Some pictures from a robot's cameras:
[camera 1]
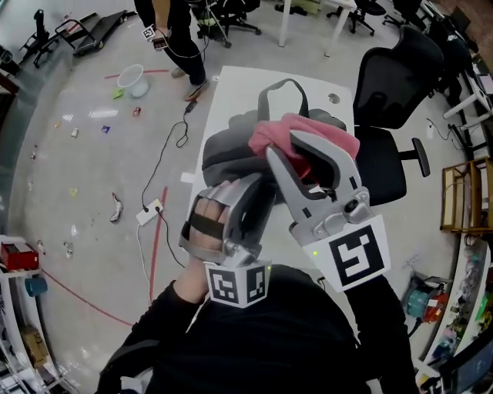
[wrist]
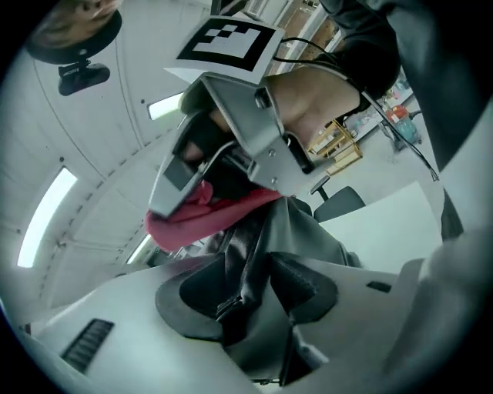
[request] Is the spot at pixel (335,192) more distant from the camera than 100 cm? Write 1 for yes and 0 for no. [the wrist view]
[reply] 1
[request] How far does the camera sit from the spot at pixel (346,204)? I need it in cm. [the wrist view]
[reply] 80 cm
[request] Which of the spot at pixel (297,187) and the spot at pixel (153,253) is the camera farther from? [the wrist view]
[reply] The spot at pixel (153,253)
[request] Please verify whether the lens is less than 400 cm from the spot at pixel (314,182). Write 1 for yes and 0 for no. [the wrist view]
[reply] 1
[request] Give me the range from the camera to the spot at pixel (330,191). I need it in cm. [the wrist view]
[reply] 179 cm
